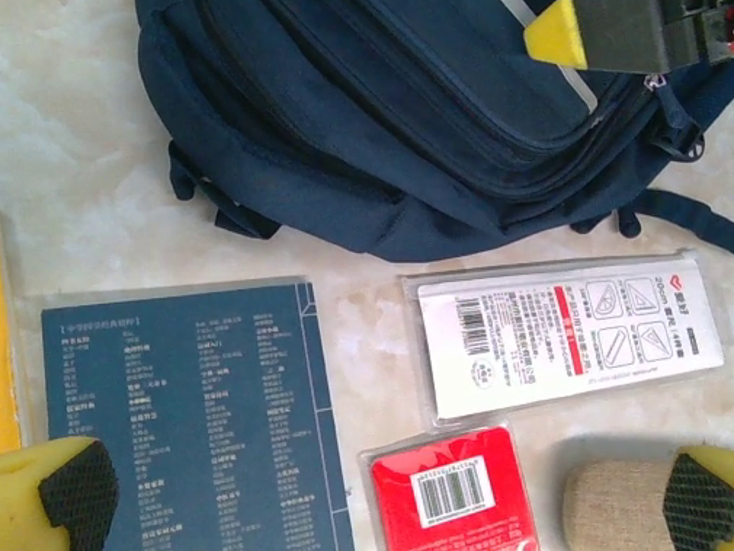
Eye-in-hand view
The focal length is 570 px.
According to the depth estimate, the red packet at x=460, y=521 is 11.9 in from the camera.
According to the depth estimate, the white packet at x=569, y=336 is 13.7 in from the camera.
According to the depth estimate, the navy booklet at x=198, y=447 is 10.8 in from the camera.
